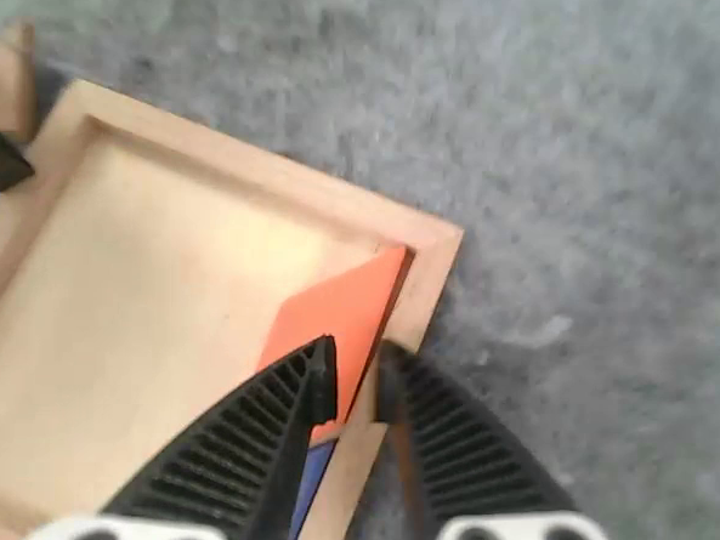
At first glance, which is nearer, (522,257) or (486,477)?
(486,477)

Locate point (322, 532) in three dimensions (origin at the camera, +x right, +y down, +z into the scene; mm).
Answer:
(-9, 65, 138)

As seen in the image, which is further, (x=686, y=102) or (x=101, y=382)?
(x=686, y=102)

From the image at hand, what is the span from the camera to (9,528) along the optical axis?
0.14 m

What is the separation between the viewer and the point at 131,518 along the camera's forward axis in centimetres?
7.5

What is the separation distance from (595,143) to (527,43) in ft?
0.13

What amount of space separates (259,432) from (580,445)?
0.09 meters

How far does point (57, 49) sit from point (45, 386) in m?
0.10

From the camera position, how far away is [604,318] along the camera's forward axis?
6.05 inches

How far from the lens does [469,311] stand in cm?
15.4

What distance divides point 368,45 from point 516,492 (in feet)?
0.46

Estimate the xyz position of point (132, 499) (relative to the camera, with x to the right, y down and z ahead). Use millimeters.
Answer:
(-32, 33, 80)

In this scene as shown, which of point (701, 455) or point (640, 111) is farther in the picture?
point (640, 111)

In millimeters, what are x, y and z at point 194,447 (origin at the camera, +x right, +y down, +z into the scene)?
(-27, 29, 91)

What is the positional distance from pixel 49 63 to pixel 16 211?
0.05m

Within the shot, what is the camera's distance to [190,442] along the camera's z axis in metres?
0.09

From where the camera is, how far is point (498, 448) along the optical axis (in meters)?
0.09

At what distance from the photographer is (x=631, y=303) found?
0.15 metres

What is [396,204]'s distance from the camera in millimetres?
155

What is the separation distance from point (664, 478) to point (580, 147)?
0.10 metres

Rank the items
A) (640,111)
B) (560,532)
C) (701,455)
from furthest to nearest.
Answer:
1. (640,111)
2. (701,455)
3. (560,532)

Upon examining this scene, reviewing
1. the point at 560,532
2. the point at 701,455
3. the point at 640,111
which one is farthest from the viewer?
the point at 640,111

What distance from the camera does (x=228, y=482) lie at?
85mm
